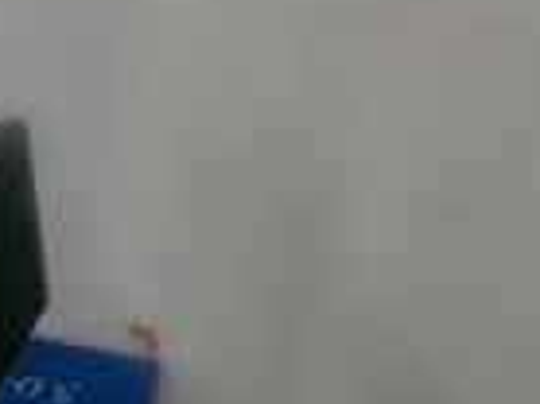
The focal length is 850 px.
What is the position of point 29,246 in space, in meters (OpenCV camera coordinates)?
(-0.026, 0.005, 0.096)

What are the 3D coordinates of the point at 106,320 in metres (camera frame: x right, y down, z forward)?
(-0.050, 0.036, 0.273)

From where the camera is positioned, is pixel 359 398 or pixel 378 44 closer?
pixel 378 44

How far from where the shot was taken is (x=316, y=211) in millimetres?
259

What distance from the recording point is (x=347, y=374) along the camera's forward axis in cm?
27.5

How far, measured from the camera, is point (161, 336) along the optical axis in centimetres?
27.4

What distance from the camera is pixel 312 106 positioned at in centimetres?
24.9

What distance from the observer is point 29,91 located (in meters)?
0.252

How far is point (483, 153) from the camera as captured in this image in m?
0.251

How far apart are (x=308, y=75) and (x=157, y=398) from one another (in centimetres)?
11.4

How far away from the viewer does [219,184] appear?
0.258 m

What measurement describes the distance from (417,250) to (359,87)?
0.178 ft

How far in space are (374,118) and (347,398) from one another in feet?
0.301

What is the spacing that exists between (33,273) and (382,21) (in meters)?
0.166

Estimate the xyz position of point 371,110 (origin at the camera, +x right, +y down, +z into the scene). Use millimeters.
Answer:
(30, -27, 249)

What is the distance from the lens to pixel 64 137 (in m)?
0.256

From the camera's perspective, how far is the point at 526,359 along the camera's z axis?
271 millimetres
